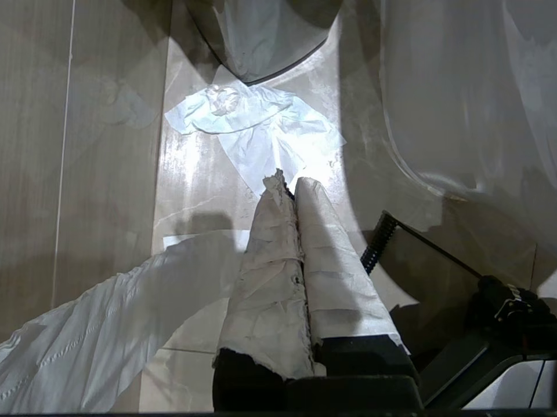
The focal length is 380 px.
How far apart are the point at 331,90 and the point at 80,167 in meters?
0.378

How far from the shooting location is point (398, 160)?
1.917 feet

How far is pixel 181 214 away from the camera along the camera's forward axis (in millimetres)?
569

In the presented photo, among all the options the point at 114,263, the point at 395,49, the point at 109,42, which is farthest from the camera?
the point at 395,49

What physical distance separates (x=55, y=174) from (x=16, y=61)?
8.9 centimetres

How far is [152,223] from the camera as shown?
1.851ft

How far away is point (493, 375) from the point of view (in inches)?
13.66

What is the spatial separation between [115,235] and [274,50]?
300 millimetres

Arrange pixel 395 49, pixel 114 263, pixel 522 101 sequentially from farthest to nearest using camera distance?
pixel 395 49 > pixel 114 263 > pixel 522 101

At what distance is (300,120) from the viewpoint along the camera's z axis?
569mm

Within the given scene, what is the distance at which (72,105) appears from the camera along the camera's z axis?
1.018 ft

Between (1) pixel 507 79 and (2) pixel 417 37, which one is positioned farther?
(2) pixel 417 37

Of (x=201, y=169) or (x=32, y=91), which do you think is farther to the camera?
(x=201, y=169)

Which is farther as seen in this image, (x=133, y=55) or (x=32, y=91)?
(x=133, y=55)

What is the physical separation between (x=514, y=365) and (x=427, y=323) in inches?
9.55

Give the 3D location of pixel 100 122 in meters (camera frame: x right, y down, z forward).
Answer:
(-0.177, -0.085, 0.366)

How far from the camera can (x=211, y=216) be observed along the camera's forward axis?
22.48 inches

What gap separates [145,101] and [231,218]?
0.669 feet

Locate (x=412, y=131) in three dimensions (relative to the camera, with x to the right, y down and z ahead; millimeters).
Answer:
(185, -106, 538)

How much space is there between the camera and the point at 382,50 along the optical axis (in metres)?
0.575

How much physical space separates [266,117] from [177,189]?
17.1 cm

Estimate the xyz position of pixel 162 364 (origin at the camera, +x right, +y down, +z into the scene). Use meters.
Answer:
(-0.181, 0.243, 0.577)

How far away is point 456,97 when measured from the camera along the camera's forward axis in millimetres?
411
